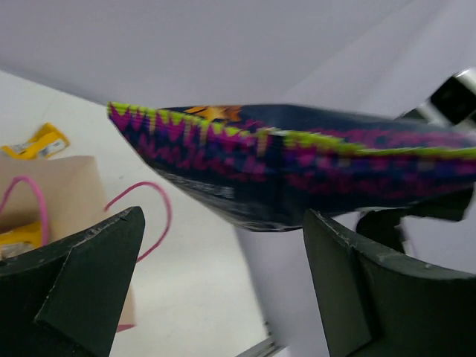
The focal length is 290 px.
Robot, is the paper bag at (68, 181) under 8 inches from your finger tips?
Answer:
no
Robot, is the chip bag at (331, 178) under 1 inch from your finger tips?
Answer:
no
